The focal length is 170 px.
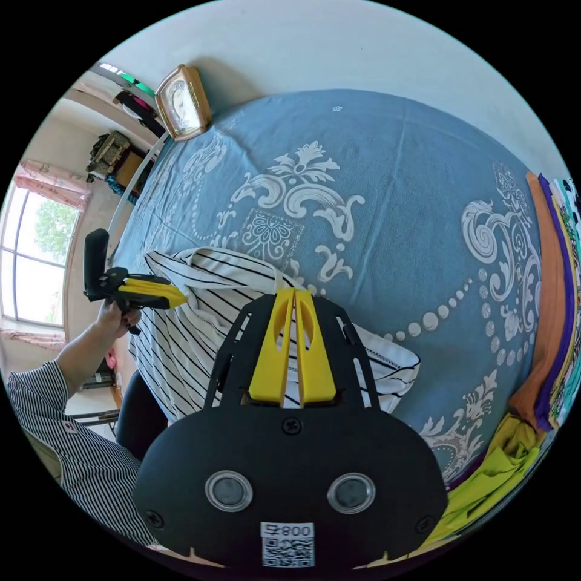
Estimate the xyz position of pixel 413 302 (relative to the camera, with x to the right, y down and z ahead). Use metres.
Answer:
(0.191, 0.009, 0.226)

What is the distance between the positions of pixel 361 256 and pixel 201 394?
455 millimetres

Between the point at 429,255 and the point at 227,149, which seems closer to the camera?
the point at 429,255

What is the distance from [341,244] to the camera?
11.11 inches

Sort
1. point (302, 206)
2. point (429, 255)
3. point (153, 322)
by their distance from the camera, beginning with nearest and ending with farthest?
point (429, 255) → point (302, 206) → point (153, 322)

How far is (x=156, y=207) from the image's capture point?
0.649 meters

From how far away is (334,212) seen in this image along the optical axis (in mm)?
291

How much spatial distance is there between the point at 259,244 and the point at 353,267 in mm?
200

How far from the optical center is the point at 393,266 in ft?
0.803

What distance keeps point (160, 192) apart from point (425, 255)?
46.32 inches

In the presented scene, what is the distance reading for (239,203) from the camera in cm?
39.1

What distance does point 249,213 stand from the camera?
0.372 metres

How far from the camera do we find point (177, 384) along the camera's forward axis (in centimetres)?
35.9

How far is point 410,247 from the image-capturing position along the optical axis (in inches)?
9.25

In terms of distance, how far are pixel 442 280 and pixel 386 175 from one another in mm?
225

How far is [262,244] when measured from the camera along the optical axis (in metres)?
0.347

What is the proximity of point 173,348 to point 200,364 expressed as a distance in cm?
10.8

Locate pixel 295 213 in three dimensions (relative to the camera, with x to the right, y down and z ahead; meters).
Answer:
(0.006, -0.169, 0.324)

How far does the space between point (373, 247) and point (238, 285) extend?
0.872 ft

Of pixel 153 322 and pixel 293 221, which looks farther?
pixel 153 322

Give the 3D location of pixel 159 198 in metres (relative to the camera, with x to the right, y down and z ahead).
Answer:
(-0.721, -0.528, 0.656)

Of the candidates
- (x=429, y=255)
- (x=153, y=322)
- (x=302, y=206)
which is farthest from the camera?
(x=153, y=322)

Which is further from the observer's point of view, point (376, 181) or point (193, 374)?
point (193, 374)
